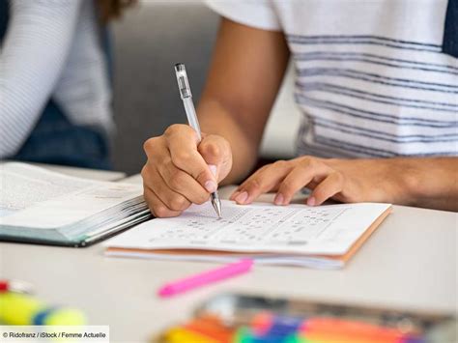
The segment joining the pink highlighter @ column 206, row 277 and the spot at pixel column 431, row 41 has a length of 0.483 m.
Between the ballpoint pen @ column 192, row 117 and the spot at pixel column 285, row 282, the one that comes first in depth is the spot at pixel column 285, row 282.
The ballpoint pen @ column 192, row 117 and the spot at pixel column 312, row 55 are 0.305 m apart.
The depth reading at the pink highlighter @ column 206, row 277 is 0.891 m.
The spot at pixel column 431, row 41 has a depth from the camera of 1.258 m.
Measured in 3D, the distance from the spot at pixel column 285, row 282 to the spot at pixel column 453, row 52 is 0.436 m.
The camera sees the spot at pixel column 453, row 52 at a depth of 1.238 m.
